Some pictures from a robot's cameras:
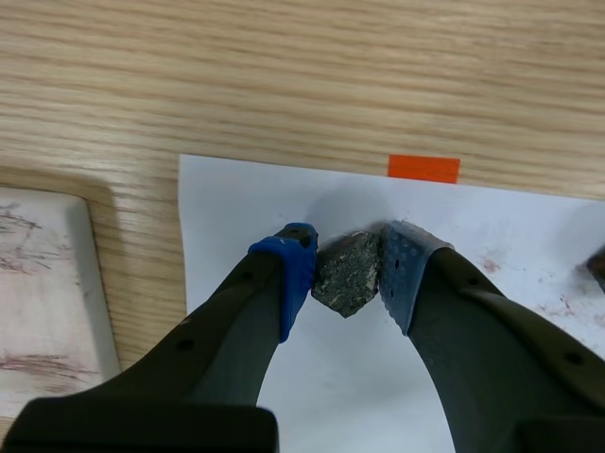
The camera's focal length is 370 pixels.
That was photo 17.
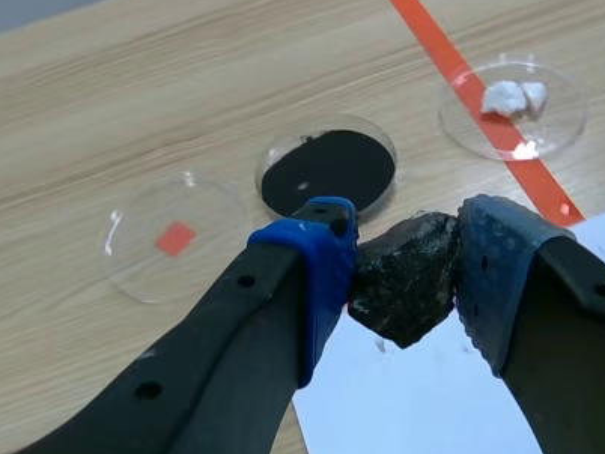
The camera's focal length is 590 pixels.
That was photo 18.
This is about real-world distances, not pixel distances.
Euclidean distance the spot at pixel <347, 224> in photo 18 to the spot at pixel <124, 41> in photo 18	42 centimetres.
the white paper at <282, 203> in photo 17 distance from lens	12 centimetres.
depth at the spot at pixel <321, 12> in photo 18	47 centimetres.
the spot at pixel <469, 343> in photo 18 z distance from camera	29 centimetres.
